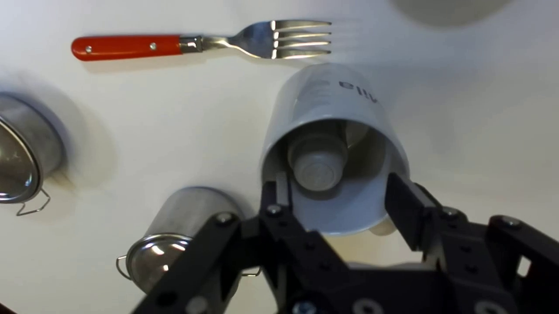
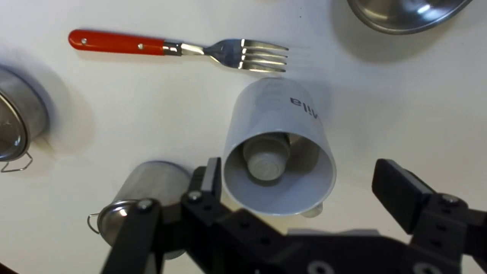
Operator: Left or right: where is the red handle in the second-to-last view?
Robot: Left.
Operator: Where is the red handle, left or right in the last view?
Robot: Left.
